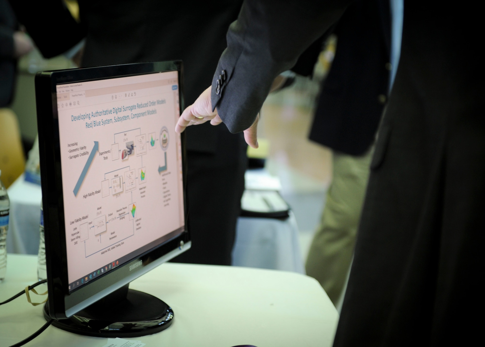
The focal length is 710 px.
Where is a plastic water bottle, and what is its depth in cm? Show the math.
Position in the image: (41, 251)
Endpoints: (40, 280), (41, 201)
Span in the image = √((41 - 40)² + (280 - 201)²) = 79 px
Real span ≈ 13.7 cm
Depth = focal length × real span / span in the image = 710 × 13.7 / 79 = 123.1 cm
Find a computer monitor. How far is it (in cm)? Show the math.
Position in the image: (109, 189)
Endpoints: (103, 334), (115, 67)
Span in the image = √((115 - 103)² + (334 - 67)²) = 267 px
Real span ≈ 40.7 cm
Depth = focal length × real span / span in the image = 710 × 40.7 / 267 = 108.2 cm
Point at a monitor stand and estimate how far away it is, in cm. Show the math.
Position in the image: (119, 315)
Endpoints: (46, 319), (172, 310)
Span in the image = √((172 - 46)² + (319 - 310)²) = 126 px
Real span ≈ 20.3 cm
Depth = focal length × real span / span in the image = 710 × 20.3 / 126 = 114.4 cm
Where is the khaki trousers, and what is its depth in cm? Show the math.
Position in the image: (339, 223)
Endpoints: (330, 299), (353, 156)
Span in the image = √((353 - 330)² + (299 - 156)²) = 145 px
Real span ≈ 49.4 cm
Depth = focal length × real span / span in the image = 710 × 49.4 / 145 = 241.9 cm
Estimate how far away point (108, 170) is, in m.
1.065
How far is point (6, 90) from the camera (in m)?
2.824
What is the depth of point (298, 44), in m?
0.974
